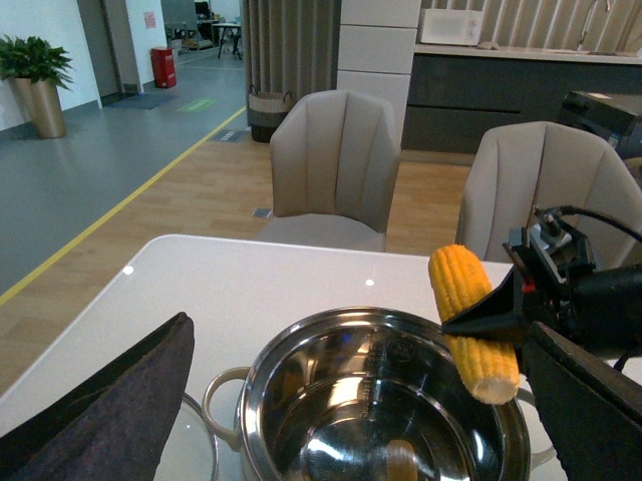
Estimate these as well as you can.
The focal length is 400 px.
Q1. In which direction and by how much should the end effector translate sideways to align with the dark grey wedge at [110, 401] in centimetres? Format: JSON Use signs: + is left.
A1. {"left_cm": 4.5}

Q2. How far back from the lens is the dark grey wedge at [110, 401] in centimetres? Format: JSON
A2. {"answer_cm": 6.9}

